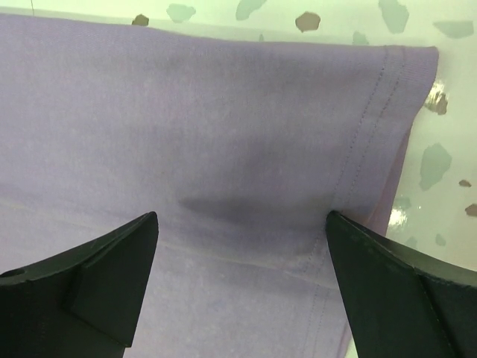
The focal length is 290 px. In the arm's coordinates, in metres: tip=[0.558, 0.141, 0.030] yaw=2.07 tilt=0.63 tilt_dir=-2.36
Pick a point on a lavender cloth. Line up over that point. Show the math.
Lavender cloth: at (237, 139)
Where the gripper would land: (245, 212)
Offset right in the image ≈ -0.004 m
Offset up in the image ≈ 0.040 m
Image right, in the arm's axes = (cos(yaw), sin(yaw)) = (cos(2.07), sin(2.07)) = (-0.479, 0.878)
Image up, in the arm's axes = (-sin(yaw), cos(yaw)) = (-0.878, -0.479)
Move = offset right * image right + offset up * image up = -0.004 * (-0.479, 0.878) + 0.040 * (-0.878, -0.479) = (-0.033, -0.023) m
Target = tip + move = (0.558, 0.141) + (-0.033, -0.023) = (0.525, 0.118) m
Length of the move = sqrt((-0.033)^2 + (-0.023)^2) = 0.040 m
Already lined up (within 0.02 m)? 0.040 >= 0.02, so no
